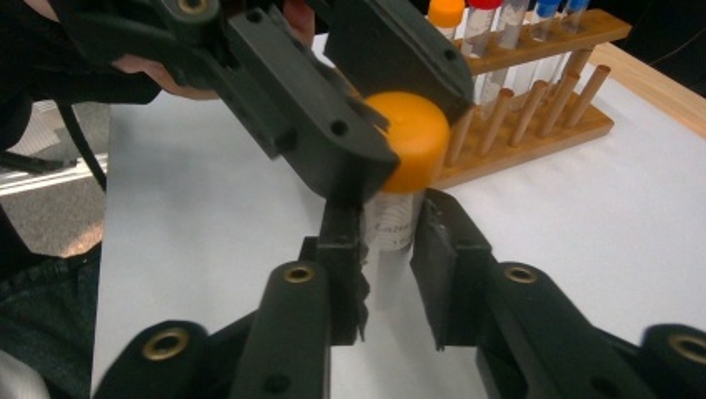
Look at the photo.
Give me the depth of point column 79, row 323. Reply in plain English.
The camera is separated from point column 79, row 323 by 26.8cm.
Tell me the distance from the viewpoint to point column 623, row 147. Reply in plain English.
From where the picture was taken, point column 623, row 147 is about 31.7cm away.
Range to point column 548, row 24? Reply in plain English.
From where the picture was taken, point column 548, row 24 is about 26.3cm away.
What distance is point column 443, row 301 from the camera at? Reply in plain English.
Point column 443, row 301 lies at roughly 7.6cm from the camera.
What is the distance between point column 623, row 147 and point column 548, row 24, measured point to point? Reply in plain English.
The distance separating point column 623, row 147 and point column 548, row 24 is roughly 13.7cm.
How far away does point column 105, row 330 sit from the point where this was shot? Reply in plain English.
Along the camera's viewing axis, point column 105, row 330 is 21.7cm out.
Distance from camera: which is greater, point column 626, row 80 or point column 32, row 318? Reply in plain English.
As for point column 626, row 80 and point column 32, row 318, the farther away is point column 626, row 80.
